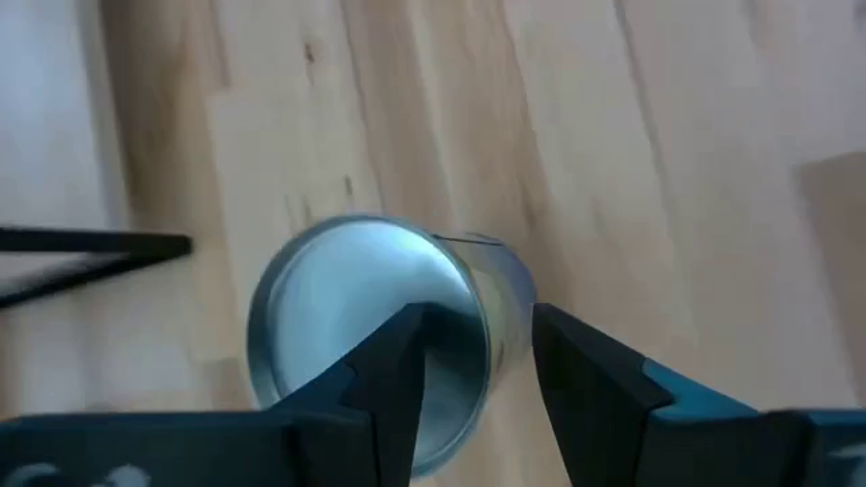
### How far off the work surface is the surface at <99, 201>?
Approximately 1.9 inches.

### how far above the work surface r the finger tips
Approximately 3.5 inches.

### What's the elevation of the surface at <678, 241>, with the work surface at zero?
Approximately 0.0 inches.

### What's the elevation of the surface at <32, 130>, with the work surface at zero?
Approximately 1.8 inches.

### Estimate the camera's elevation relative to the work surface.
Approximately 7.8 inches.

